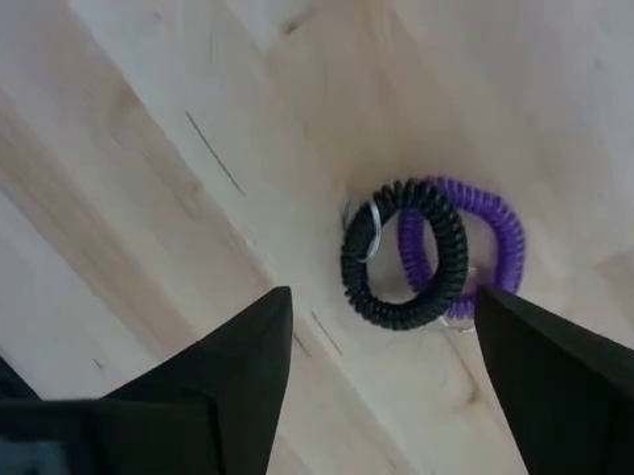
If the arm reached for the image centre instead of the purple keychain at (x=476, y=202), which way would it be off from the purple keychain at (x=476, y=202), left or right? Answer: left
Scanning upward from the bottom edge of the image, which of the purple keychain at (x=476, y=202) or the black spring keychain at (x=408, y=316) do you hit last? Answer: the purple keychain
In OpenGL-style texture coordinates with v = 0 at the bottom of the image, which has the greater v, the black spring keychain at (x=408, y=316) or the purple keychain at (x=476, y=202)? Answer: the purple keychain
